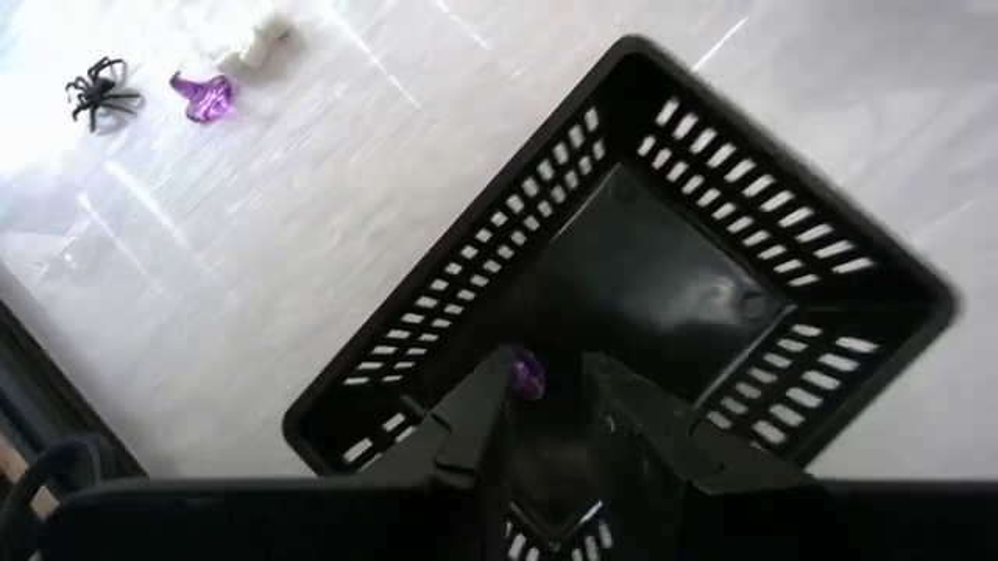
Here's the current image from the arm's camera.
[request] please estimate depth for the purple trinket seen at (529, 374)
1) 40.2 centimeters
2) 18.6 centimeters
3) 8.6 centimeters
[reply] 2) 18.6 centimeters
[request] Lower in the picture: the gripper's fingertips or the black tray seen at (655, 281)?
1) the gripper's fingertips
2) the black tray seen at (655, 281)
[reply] 1) the gripper's fingertips
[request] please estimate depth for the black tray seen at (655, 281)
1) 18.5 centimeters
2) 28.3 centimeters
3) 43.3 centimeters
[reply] 1) 18.5 centimeters
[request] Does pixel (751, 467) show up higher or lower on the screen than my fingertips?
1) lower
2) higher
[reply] 1) lower
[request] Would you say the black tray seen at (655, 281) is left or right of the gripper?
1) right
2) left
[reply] 1) right
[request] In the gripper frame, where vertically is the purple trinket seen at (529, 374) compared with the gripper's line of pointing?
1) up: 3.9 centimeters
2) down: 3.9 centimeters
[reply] 2) down: 3.9 centimeters
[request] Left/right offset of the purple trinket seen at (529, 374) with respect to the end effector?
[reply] Left: 0.1 centimeters
